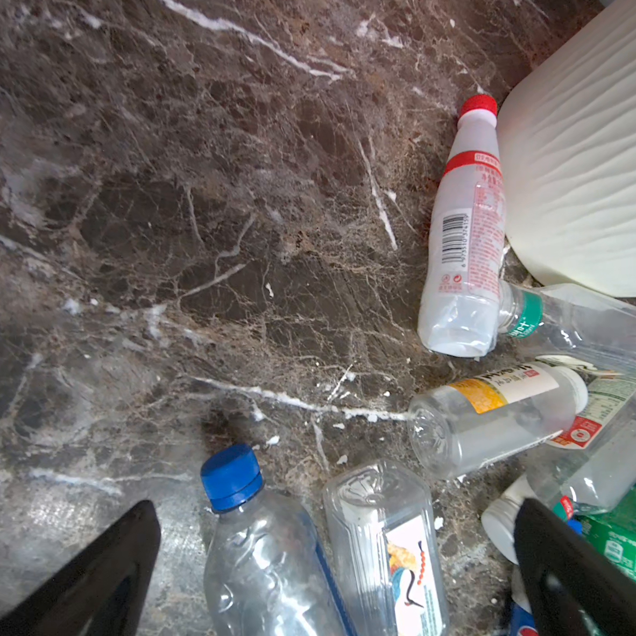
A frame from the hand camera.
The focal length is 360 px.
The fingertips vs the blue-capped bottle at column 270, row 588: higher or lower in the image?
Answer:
In the image, the fingertips appear higher than the blue-capped bottle at column 270, row 588.
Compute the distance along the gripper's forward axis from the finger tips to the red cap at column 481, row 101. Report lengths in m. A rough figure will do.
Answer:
0.28 m or so.
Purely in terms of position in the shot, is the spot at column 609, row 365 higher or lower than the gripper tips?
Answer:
The spot at column 609, row 365 is higher in the shot.
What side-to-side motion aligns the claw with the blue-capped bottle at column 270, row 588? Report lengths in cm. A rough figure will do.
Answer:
About 3 cm left.
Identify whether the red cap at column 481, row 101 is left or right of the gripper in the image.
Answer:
For the red cap at column 481, row 101, it's right.
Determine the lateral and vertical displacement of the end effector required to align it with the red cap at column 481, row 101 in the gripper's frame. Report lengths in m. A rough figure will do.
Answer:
It's 0.12 m right and 0.10 m up in the gripper's frame.
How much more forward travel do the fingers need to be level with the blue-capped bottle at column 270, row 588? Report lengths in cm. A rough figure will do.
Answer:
Something like 4 cm.
